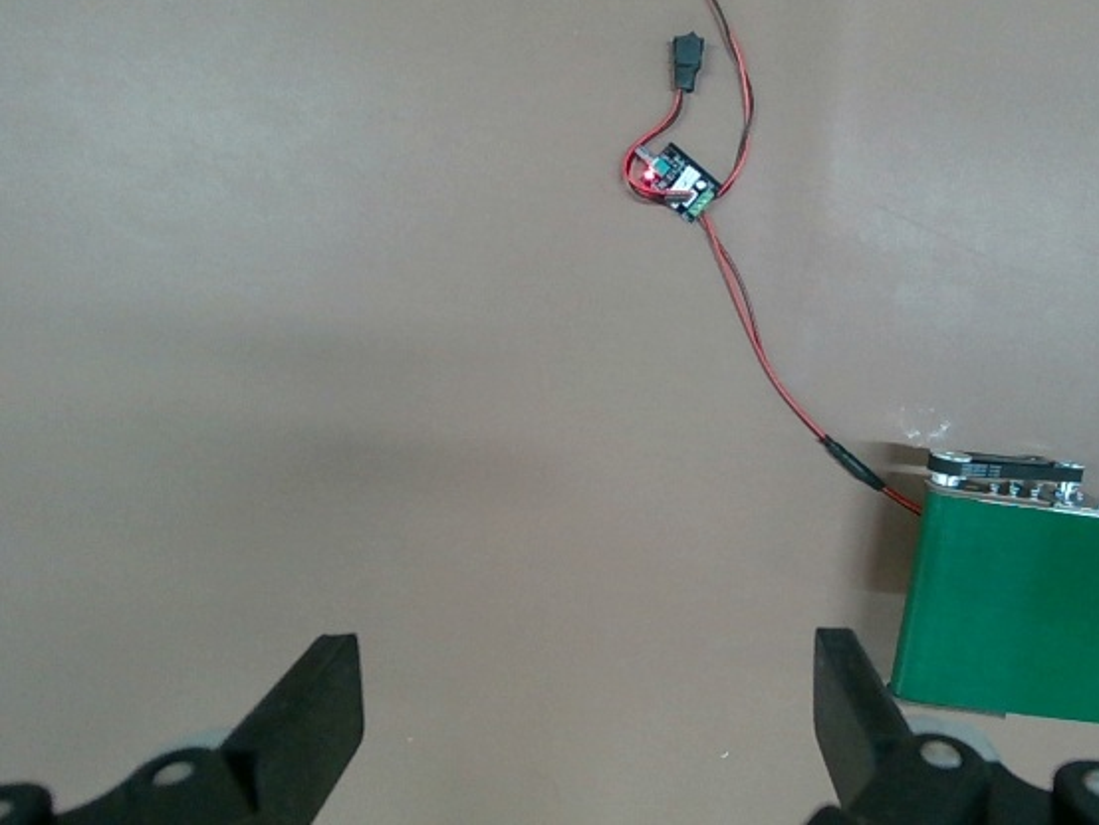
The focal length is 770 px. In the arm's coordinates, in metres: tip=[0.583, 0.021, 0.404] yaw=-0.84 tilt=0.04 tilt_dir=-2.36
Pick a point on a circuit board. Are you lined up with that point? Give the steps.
Circuit board: at (679, 179)
Where the gripper would land: (626, 369)
Offset right in the image ≈ 0.040 m
Offset up in the image ≈ 0.137 m
Image right, in the arm's axes = (cos(yaw), sin(yaw)) = (cos(-0.84), sin(-0.84)) = (0.667, -0.745)
Image up, in the arm's axes = (-sin(yaw), cos(yaw)) = (0.745, 0.667)
Move = offset right × image right + offset up × image up = 0.040 × (0.667, -0.745) + 0.137 × (0.745, 0.667) = (0.129, 0.062) m
Goal = tip + move = (0.583, 0.021) + (0.129, 0.062) = (0.712, 0.083) m
Distance to move = √(0.129² + 0.062²) = 0.143 m
Lined up (within 0.02 m)? 0.143 ≥ 0.02, so no
